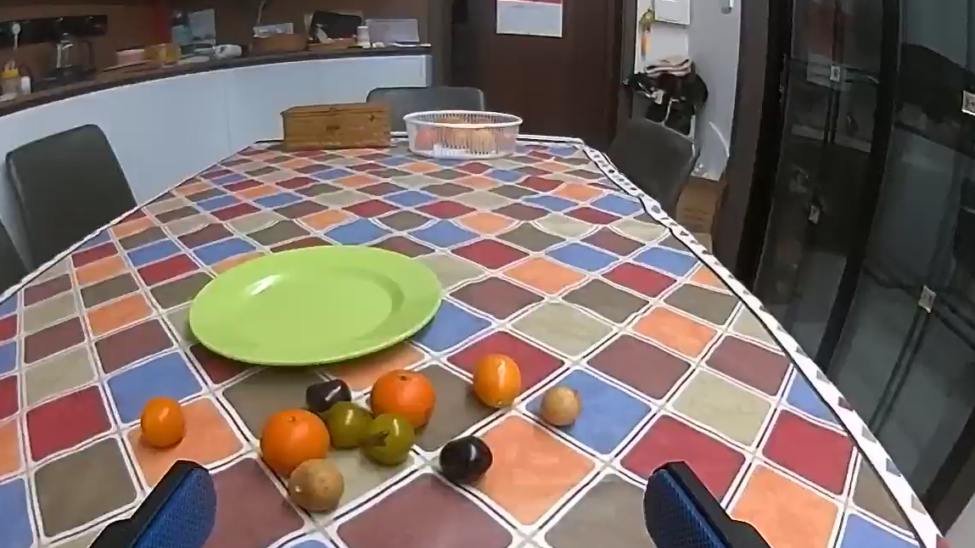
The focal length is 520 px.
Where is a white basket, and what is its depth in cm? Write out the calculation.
Position in the image: (462, 136)
Opposite edges: (407, 134), (517, 134)
Size in pixels = 517 − 407 = 110 px
Real size ≈ 23.6 cm
Depth = focal length × real size / size in pixels = 520 × 23.6 / 110 = 111.6 cm
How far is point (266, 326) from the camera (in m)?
0.43
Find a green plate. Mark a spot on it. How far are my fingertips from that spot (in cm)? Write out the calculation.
Where the fingertips would meet: pixel (435, 453), depth ≈ 12.9 cm
Green plate: pixel (297, 308), depth ≈ 45.7 cm
Forward = object depth − fingertip depth = 45.7 − 12.9 = 32.8 cm
Right of the fingertips ≈ -12.0 cm
Down from the fingertips ≈ -3.7 cm
Total distance = √(forward² + right² + down²) = √(32.8² + (-12.0)² + (-3.7)²) = 35.1 cm
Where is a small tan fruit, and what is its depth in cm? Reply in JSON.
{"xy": [561, 404], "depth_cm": 31.5}
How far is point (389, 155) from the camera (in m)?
1.09
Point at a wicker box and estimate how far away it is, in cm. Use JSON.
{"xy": [326, 124], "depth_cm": 115.7}
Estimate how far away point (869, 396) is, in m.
1.11
